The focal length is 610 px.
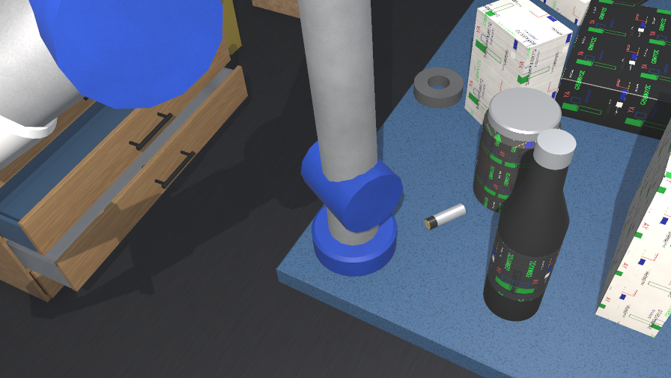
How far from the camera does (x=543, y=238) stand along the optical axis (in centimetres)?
53.0

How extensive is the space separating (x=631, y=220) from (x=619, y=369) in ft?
0.49

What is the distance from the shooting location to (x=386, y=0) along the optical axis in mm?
2246

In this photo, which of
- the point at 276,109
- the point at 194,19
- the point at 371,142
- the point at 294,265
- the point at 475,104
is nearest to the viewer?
the point at 194,19

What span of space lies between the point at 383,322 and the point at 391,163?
22.9 cm

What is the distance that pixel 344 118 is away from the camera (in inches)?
20.83

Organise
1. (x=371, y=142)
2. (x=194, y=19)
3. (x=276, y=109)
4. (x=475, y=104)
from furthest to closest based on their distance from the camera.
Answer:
1. (x=276, y=109)
2. (x=475, y=104)
3. (x=371, y=142)
4. (x=194, y=19)

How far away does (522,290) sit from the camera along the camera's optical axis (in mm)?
591

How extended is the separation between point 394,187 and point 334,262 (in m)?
0.12

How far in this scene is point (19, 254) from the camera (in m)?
1.32

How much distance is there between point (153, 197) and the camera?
1.46 meters

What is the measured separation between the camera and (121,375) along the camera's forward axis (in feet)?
4.30

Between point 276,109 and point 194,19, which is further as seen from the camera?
point 276,109

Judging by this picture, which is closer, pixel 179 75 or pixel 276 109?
pixel 179 75

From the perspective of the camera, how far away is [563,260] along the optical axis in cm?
68.1

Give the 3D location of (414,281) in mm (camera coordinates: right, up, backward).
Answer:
(88, -103, -675)

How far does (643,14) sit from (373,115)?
1.844 ft

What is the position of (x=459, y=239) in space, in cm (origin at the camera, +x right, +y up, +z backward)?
(14.5, -5.9, -70.9)

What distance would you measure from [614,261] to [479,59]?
300 millimetres

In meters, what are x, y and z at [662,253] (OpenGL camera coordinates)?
(0.287, -0.057, -0.532)

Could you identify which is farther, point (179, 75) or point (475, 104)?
point (475, 104)

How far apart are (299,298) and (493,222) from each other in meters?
0.77

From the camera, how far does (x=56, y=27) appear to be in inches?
9.30
